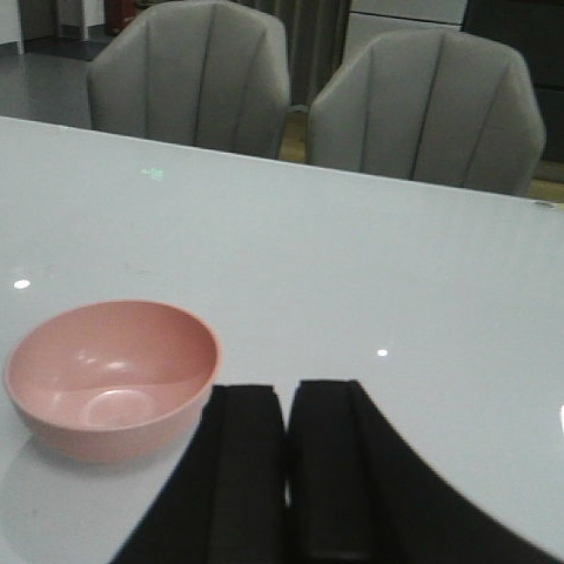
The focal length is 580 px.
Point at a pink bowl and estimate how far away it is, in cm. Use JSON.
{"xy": [109, 378], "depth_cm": 42.7}
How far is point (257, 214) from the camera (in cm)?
73.7
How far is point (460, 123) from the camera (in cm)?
122.6
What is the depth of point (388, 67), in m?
1.242
